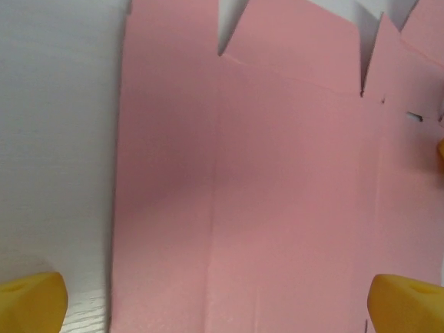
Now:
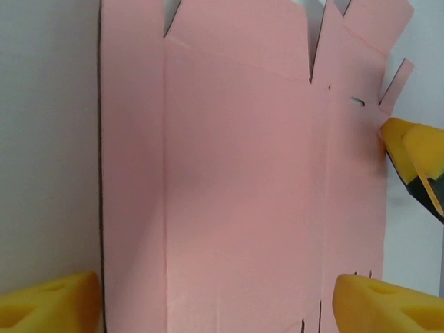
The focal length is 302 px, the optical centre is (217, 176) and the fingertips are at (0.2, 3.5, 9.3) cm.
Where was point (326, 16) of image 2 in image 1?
[381, 32]
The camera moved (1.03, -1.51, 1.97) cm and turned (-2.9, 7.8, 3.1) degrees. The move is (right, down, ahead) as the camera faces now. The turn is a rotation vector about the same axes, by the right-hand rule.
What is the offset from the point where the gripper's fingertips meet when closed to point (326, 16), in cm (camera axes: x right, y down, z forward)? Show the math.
Same point in image 1: (381, 32)
Lens distortion: small
With the camera's turn undone = (381, 32) rotated by (2.9, -7.8, -3.1) degrees = (327, 15)
Parallax in x = 327 − 326 = 1 px, too small to triangulate
Depth ≈ 18.5 cm
Right of the camera ≈ 6.8 cm
Down from the camera ≈ -9.9 cm
Offset = (right, down, depth) − fingertips = (6.8, -9.9, 18.5) − (0.2, 3.5, 9.3) = (6.6, -13.4, 9.2) cm
Would closing now pinch that exact spot? no
